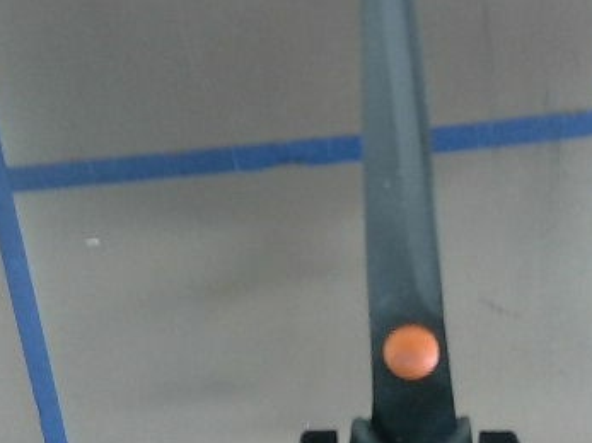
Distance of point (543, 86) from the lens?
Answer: 29.7 cm.
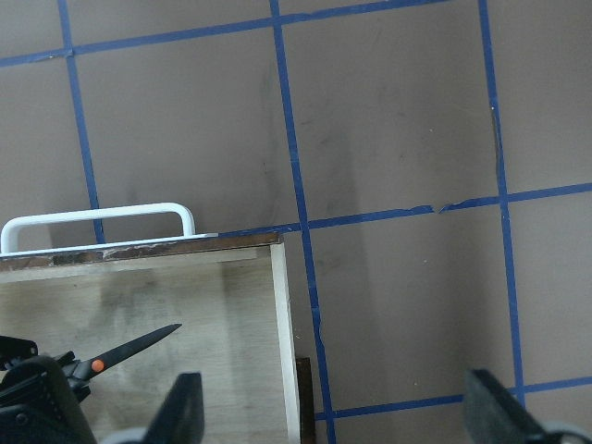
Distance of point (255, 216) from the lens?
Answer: 51.4 cm.
